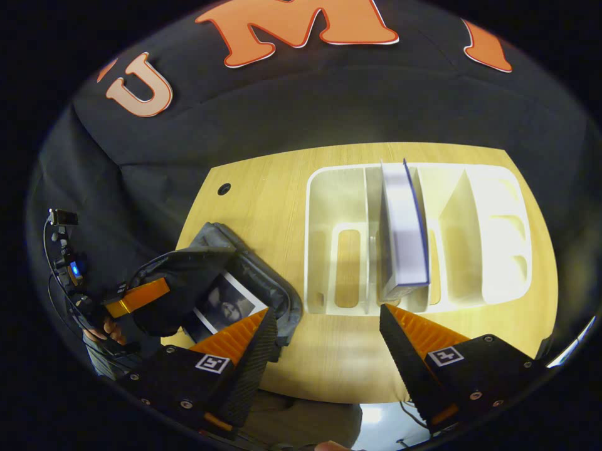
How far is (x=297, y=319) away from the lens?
346 millimetres

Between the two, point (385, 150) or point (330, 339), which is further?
point (385, 150)

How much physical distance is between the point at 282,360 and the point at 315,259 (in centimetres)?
25.4

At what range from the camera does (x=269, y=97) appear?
39.0 cm

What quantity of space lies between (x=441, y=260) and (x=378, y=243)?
13.1 cm

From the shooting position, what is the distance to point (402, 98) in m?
0.326

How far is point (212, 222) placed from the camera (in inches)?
23.07

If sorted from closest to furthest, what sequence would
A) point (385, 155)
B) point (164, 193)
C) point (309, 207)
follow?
point (309, 207), point (385, 155), point (164, 193)

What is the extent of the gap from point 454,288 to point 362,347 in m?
0.201

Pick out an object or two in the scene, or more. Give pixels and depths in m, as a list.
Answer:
- white bookshelf (318, 250): 0.319 m
- schoolbag (277, 285): 0.387 m

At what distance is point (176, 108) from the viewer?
39.4 cm

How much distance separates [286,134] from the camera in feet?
1.746

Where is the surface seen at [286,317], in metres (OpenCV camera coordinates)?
(-0.031, 0.198, 0.345)

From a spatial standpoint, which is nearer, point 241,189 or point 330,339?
point 330,339

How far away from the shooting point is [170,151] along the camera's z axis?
1.889 feet

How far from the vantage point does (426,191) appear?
0.283 meters

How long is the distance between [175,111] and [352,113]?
49.6 centimetres

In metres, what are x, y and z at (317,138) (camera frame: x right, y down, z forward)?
(0.043, -0.286, 0.532)
